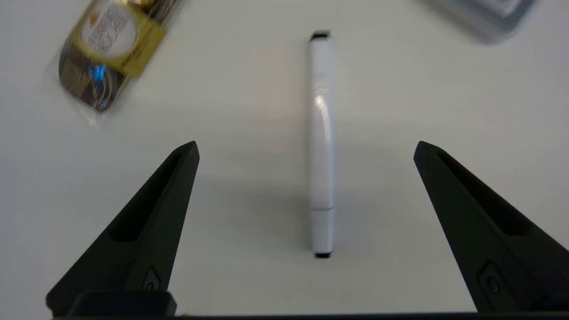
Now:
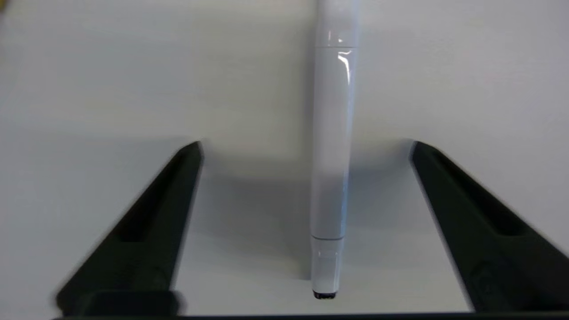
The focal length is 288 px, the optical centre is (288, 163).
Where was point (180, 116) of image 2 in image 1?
[227, 131]
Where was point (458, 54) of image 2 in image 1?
[396, 89]
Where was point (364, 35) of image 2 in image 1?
[337, 80]
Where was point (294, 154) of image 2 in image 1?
[297, 154]
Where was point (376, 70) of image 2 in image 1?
[346, 100]
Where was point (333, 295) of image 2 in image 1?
[329, 254]
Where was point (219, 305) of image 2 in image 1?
[245, 270]
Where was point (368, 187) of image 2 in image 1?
[347, 176]
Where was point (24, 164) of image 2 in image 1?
[127, 164]
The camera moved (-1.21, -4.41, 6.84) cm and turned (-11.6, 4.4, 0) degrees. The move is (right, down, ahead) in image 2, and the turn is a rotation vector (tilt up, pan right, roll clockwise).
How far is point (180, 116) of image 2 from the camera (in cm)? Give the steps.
Same point in image 1: (227, 131)
Lens distortion: small
Without the rotation = (227, 131) rotated by (11.6, -4.4, 0) degrees = (200, 68)
Parallax in y = 68 − 116 = -48 px
Pixels from centre = 68 − 163 = -95 px
Depth = (focal length × move down − pixels from centre × move ahead) / parallax = (288 × (-4.41) − (-95) × 6.84) / (-48) = (-1270.08 − (-649.8)) / (-48) = -620.28 / (-48) = 12.9 cm
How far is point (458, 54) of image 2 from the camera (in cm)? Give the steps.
Same point in image 1: (396, 89)
Lens distortion: small
Without the rotation = (396, 89) rotated by (11.6, -4.4, 0) degrees = (379, 25)
Parallax in x = 379 − 458 = -79 px
Pixels from centre = 379 − 288 = 91 px
Depth = (focal length × move right − pixels from centre × move ahead) / parallax = (288 × (-1.21) − 91 × 6.84) / (-79) = (-348.48 − 622.44) / (-79) = -970.92 / (-79) = 12.3 cm
